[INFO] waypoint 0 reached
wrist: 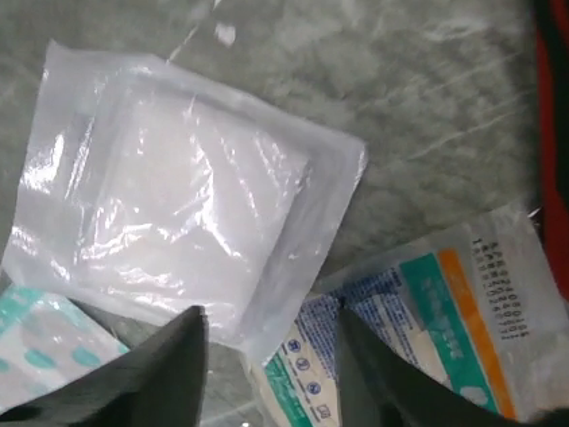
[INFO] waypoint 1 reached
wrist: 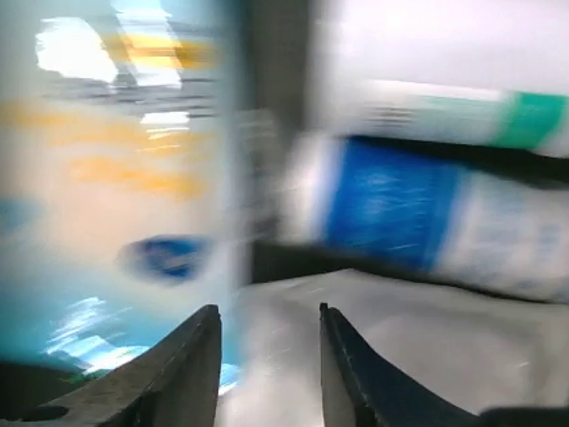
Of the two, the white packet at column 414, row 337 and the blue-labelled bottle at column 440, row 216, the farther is the white packet.
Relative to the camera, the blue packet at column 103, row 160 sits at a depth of 0.146m.
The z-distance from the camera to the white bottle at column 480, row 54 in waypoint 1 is 0.110m.
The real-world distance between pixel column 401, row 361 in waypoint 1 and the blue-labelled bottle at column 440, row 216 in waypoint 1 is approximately 0.064m.
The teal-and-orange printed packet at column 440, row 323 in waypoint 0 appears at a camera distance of 0.204m.
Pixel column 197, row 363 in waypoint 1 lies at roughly 0.116m from the camera.
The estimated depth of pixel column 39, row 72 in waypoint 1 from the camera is 0.143m.
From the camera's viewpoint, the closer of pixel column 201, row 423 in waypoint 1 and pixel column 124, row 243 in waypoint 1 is pixel column 201, row 423 in waypoint 1.
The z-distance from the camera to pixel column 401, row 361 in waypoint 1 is 0.172m.
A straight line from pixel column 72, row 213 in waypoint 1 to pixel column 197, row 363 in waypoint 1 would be 0.065m long.
